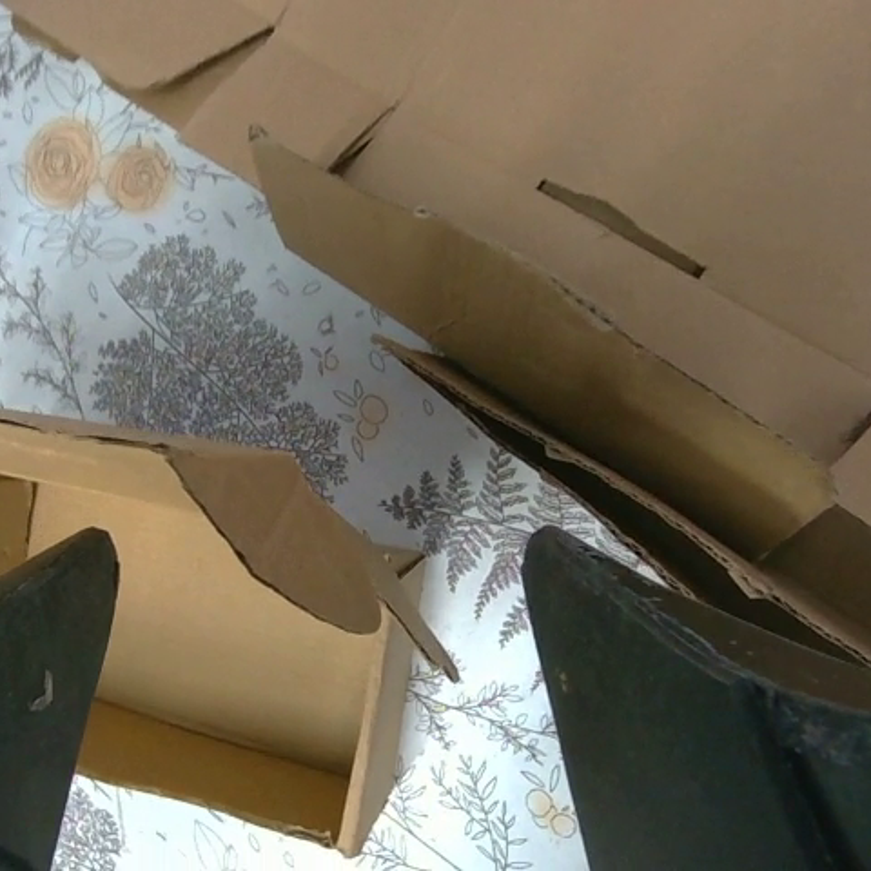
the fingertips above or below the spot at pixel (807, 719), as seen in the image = Above
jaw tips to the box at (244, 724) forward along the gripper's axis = 3 centimeters
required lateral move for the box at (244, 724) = Left
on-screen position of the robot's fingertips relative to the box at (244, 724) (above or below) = Above
